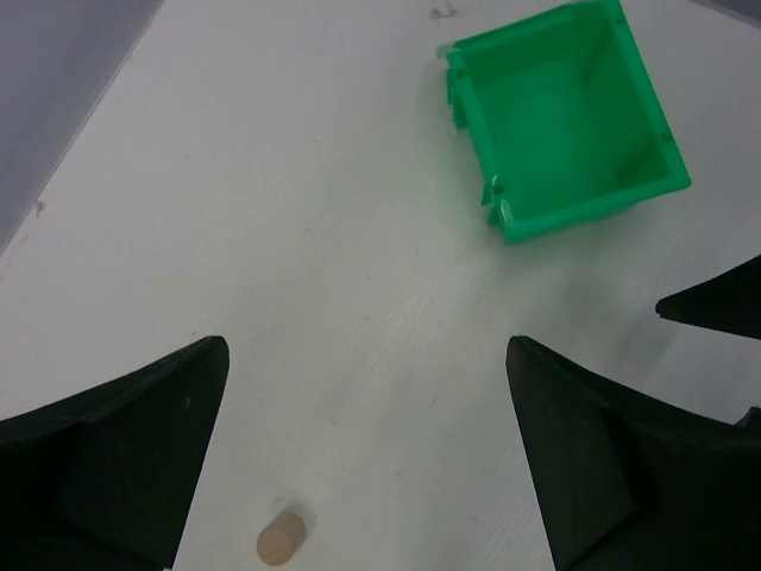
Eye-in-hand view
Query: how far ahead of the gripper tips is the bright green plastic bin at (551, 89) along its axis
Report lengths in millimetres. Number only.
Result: 315
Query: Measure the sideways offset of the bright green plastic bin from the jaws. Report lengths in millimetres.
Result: 152 to the right
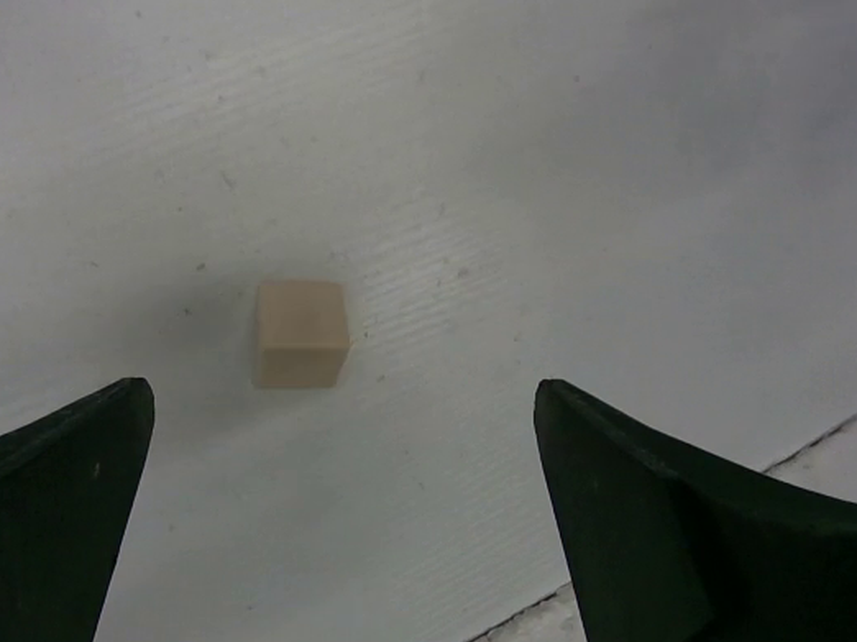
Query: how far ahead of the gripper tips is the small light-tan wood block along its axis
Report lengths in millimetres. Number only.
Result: 65
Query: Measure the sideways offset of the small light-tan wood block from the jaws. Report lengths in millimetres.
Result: 16 to the left
